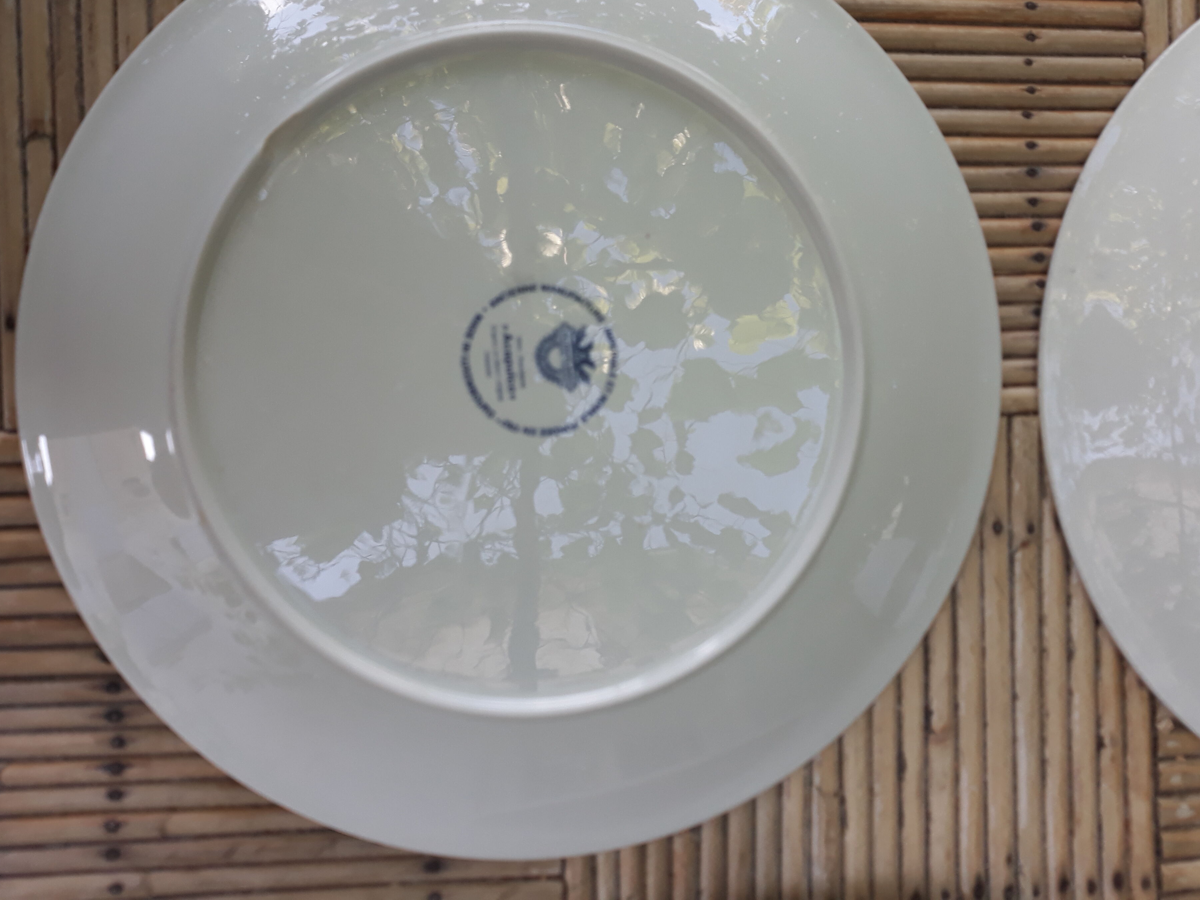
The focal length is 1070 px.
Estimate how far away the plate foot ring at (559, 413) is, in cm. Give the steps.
Edges: (186, 372), (851, 372)
Actual size ≈ 16.6 cm
Apparent size = 851 - 186 = 665 px
Distance from the camera = focal length · actual size / apparent size = 1070 · 16.6 / 665 = 26.7 cm
